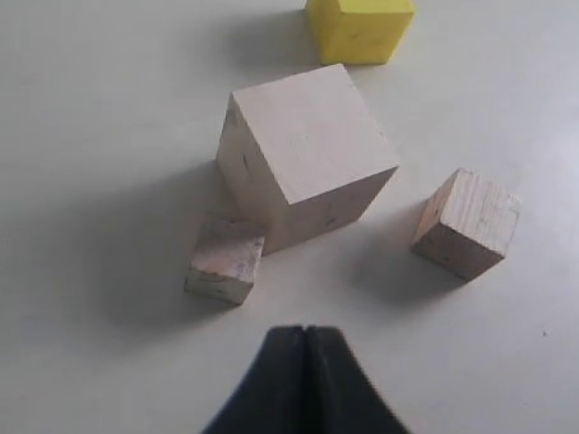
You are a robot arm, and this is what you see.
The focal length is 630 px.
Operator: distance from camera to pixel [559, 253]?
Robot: 0.473m
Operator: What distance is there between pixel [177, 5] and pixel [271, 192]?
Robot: 0.212m
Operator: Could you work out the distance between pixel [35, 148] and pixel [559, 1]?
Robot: 0.493m
